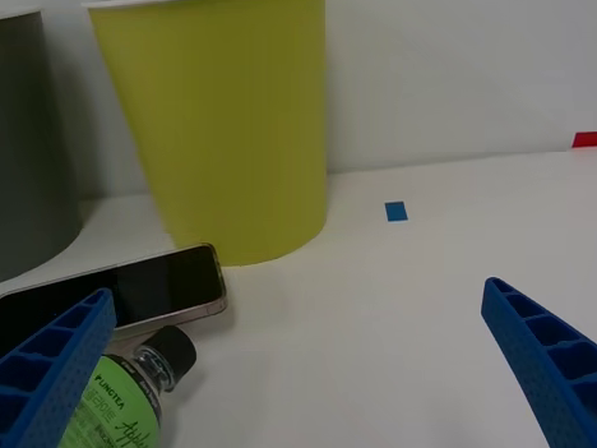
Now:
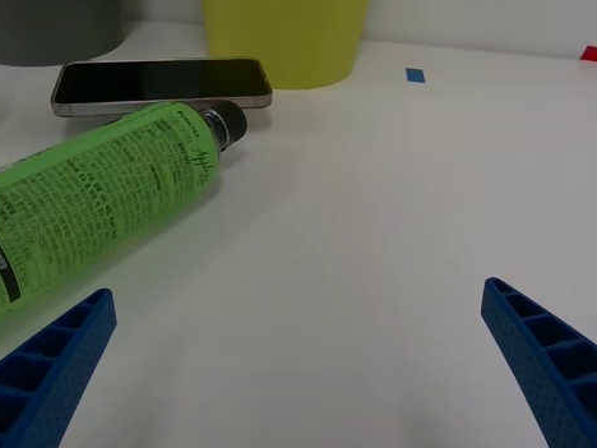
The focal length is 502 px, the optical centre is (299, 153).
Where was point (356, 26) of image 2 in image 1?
[317, 177]
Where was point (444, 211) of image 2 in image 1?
[448, 422]
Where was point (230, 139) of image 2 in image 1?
[175, 378]
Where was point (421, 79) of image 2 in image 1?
[402, 214]
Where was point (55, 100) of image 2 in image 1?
out of view
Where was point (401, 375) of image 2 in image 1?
out of view
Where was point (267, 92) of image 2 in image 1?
[220, 294]
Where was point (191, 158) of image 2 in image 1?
[116, 440]
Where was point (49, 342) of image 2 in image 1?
out of view
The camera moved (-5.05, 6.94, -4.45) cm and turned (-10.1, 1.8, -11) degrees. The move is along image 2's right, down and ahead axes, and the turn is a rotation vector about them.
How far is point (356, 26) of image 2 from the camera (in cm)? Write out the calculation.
Match in image 1: (317, 177)
Lens distortion: small
Corrected for the turn = (317, 177) rotated by (10.1, -1.8, 11) degrees = (305, 90)
Parallax in y = 90 − 26 = 64 px
Pixels from centre = 90 − 153 = -63 px
Depth = (focal length × move down − pixels from centre × move ahead) ÷ parallax = (502 × 6.94 − (-63) × (-4.45)) ÷ 64 = (3483.88 − 280.35) ÷ 64 = 3203.53 ÷ 64 = 50.1 cm
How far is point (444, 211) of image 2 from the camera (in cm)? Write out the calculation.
Match in image 1: (448, 422)
Lens distortion: small
Corrected for the turn = (448, 422) rotated by (10.1, -1.8, 11) degrees = (379, 335)
Parallax in y = 335 − 211 = 124 px
Pixels from centre = 335 − 153 = 182 px
Depth = (focal length × move down − pixels from centre × move ahead) ÷ parallax = (502 × 6.94 − 182 × (-4.45)) ÷ 124 = (3483.88 − (-809.9)) ÷ 124 = 4293.78 ÷ 124 = 34.6 cm
